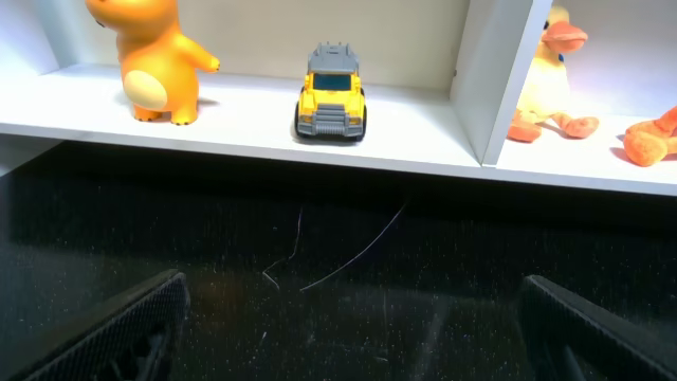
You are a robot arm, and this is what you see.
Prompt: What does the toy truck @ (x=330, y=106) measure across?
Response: 5.4 cm

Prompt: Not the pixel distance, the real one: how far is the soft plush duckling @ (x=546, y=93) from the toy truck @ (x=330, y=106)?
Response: 21.7 cm

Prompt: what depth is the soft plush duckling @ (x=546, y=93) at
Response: 33.2 cm

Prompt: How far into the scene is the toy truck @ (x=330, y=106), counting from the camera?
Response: 28.6 cm

